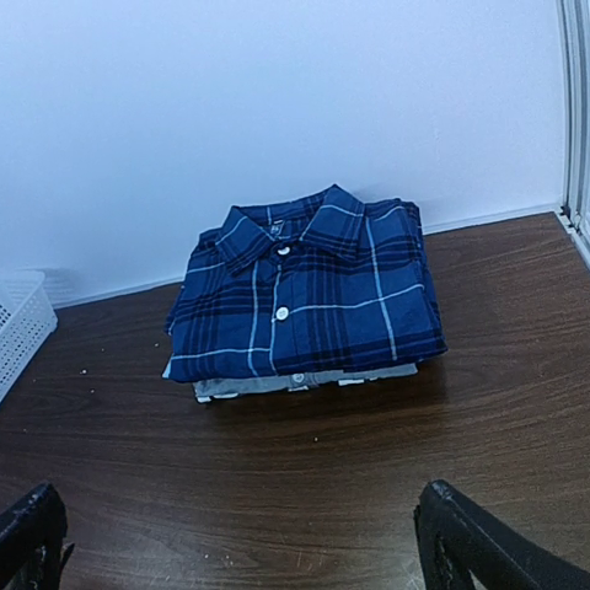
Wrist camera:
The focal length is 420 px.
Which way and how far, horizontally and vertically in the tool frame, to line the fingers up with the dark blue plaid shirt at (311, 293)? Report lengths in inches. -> Right 2.6 inches, down 2.6 inches.
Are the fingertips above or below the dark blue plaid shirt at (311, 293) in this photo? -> Below.
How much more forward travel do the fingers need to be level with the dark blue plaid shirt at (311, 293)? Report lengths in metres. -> 0.284 metres.
